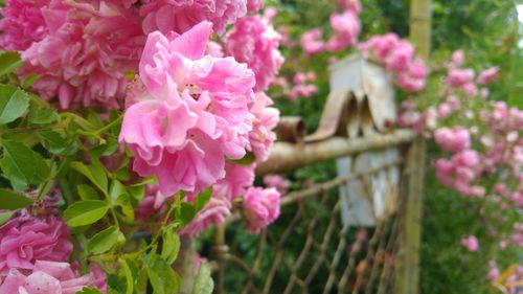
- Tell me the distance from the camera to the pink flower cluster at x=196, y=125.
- ~15.2 in
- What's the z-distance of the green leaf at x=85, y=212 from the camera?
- ~16.6 in
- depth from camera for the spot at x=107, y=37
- ~17.3 in
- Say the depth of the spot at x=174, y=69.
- ~15.2 in
